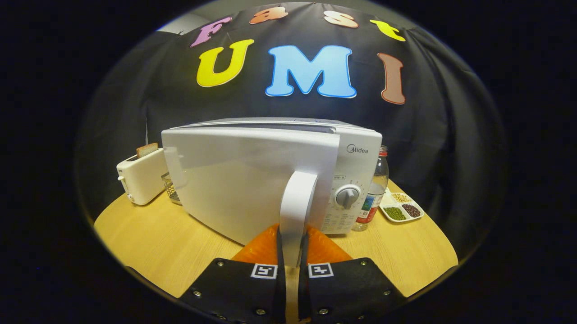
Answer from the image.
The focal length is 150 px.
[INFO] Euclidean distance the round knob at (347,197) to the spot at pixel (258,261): 16cm
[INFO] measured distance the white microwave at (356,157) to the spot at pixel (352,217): 13cm
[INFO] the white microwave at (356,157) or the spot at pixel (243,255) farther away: the white microwave at (356,157)
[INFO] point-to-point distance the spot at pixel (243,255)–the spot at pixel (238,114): 60cm
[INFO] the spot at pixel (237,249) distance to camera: 22cm
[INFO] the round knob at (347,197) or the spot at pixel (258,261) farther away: the round knob at (347,197)
